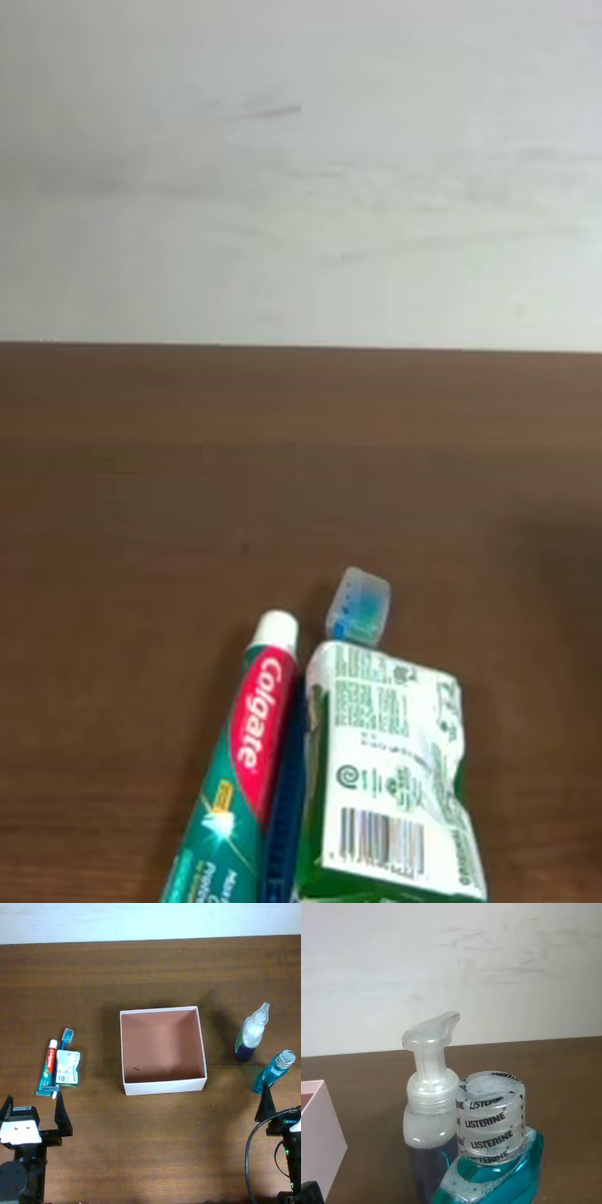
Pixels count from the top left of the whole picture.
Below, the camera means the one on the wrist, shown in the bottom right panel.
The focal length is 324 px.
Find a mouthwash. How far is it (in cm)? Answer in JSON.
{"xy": [491, 1191], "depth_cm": 14.5}
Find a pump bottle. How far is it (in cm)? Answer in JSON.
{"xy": [428, 1106], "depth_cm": 23.8}
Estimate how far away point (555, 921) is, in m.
0.524
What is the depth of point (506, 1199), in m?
0.151
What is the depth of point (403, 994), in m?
0.577
